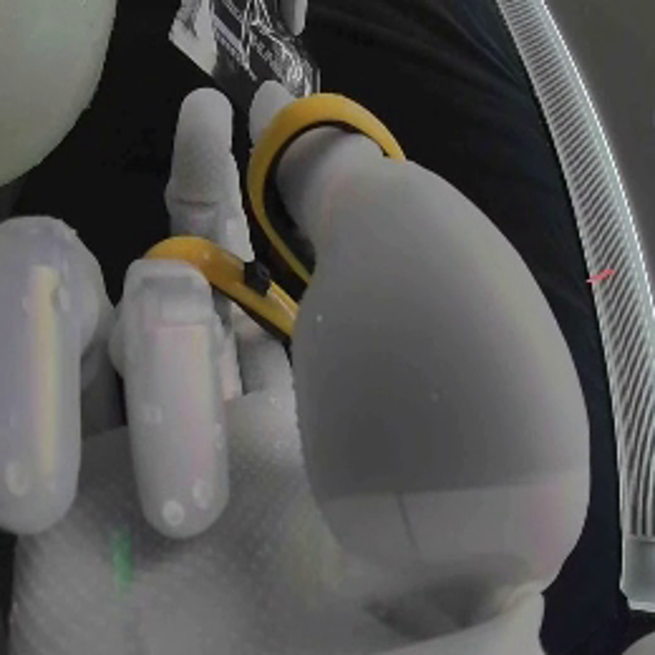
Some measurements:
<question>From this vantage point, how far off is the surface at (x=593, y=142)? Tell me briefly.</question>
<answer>Roughly 105.5 cm from the viewpoint.</answer>
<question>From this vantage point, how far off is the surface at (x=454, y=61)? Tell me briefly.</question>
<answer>Roughly 102.7 cm from the viewpoint.</answer>
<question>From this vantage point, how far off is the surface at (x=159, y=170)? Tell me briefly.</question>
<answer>Roughly 57.4 cm from the viewpoint.</answer>
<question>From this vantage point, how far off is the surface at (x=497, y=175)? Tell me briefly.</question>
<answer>Roughly 102.7 cm from the viewpoint.</answer>
